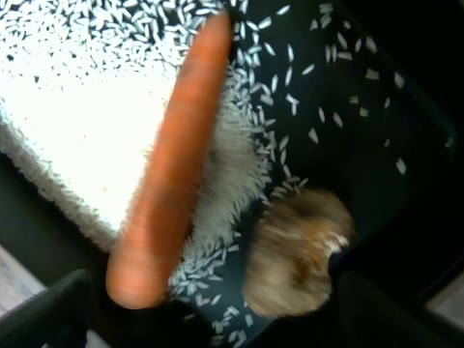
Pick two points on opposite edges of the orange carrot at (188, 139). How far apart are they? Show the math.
True size ~ 13.1 cm
Edge pixels: (125, 307), (229, 33)
Size in pixels = sqrt((229 - 125)**2 + (307 - 33)**2) = 293 px
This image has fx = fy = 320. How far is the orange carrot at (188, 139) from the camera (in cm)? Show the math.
Depth = focal length * true size / size in pixels = 320 * 13.1 / 293 = 14.3 cm
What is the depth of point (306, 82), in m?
0.15
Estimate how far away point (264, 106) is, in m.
0.15
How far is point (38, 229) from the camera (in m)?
0.15
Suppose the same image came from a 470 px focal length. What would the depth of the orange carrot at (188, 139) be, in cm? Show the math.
Depth = focal length * true size / size in pixels = 470 * 13.1 / 293 = 21.0 cm
